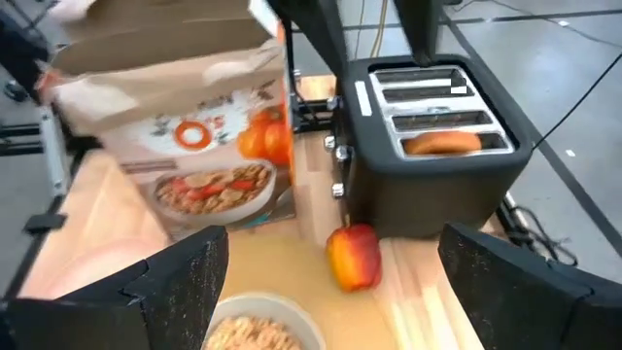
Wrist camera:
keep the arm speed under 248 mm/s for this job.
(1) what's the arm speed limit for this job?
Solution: 248 mm/s
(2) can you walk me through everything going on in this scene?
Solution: a wooden table holds a black toaster with a piece of bread in one slot, a red and yellow fruit that looks like an apple, and a bowl of cereal. a cereal box with a bowl and fruit printed on it is on the left. dark gripper fingers show at the bottom edges, and there are cables on the grey floor behind.
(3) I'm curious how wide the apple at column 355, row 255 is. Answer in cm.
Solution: About 6.9 centimetres, judging by the image.
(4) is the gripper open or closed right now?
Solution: it's open
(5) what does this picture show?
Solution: a robot gripper's view of a table set up with breakfast things like a toaster, a cereal box, a bowl of cereal and some fruit.
